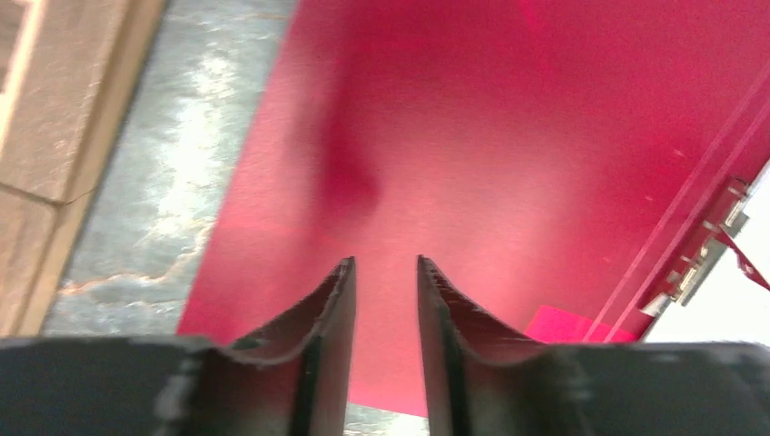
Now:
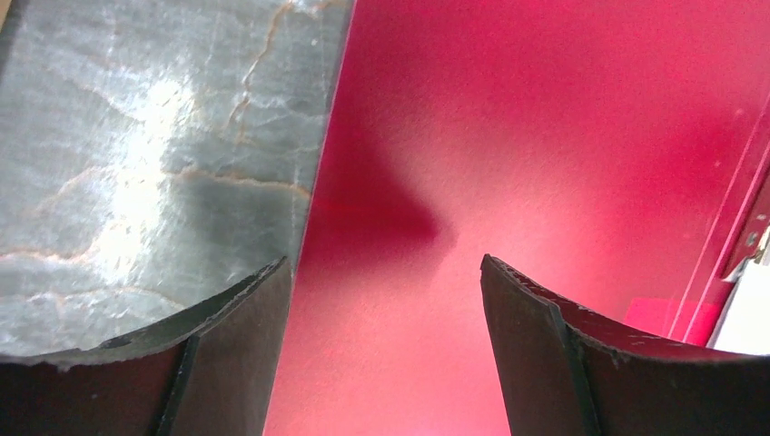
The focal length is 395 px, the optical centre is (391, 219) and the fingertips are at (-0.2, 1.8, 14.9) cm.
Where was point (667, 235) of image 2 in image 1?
[587, 255]
